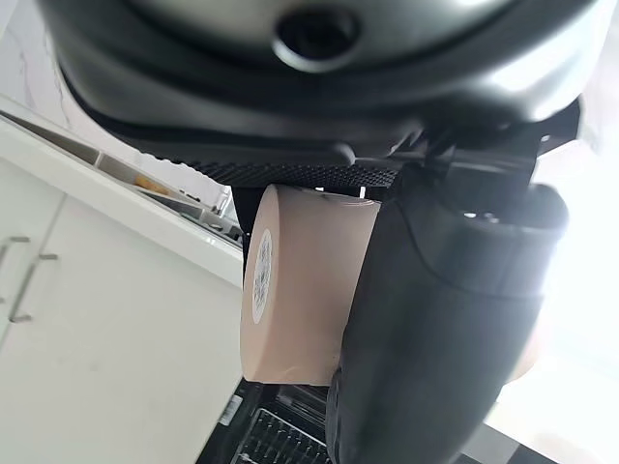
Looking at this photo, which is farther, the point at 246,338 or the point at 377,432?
the point at 246,338

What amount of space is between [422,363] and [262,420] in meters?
0.57

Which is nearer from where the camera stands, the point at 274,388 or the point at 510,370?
the point at 510,370

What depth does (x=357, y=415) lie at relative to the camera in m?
0.08

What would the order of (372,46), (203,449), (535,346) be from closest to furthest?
(372,46) < (535,346) < (203,449)

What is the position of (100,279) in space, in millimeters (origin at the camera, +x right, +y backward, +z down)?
(-384, -504, 64)

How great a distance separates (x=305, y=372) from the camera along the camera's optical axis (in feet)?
0.29

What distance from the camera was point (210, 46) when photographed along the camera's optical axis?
4.6cm

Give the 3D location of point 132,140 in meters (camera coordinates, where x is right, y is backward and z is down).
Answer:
(-0.041, -0.062, -0.022)

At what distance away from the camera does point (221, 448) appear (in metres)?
0.53

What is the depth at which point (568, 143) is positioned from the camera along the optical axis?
6.2 centimetres

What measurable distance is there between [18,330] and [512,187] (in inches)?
29.89

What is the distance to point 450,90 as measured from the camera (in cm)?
5.0

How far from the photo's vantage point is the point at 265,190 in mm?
105

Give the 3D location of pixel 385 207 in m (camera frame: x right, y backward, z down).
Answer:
(0.016, -0.073, -0.009)

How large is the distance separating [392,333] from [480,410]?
0.97 inches

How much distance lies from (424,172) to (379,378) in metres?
0.05

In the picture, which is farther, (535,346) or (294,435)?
(294,435)

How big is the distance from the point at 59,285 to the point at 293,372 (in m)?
0.61

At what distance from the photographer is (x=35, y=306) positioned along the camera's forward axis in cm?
51.0

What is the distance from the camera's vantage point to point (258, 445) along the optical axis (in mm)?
535

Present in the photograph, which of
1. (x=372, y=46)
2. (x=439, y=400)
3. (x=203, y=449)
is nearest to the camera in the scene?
(x=372, y=46)
